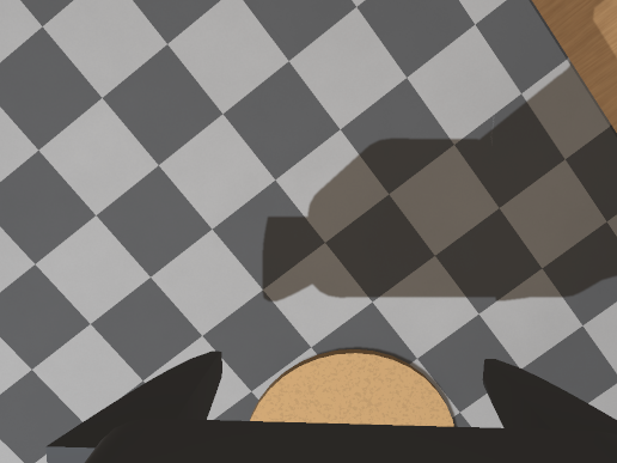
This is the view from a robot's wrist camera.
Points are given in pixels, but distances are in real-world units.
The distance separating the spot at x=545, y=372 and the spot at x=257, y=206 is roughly 15 cm.
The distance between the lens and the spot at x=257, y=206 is 21 cm.
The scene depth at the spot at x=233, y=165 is 20 cm.
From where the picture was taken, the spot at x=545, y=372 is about 23 cm away.
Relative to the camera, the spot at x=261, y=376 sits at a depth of 23 cm.
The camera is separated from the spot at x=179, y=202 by 21 cm.
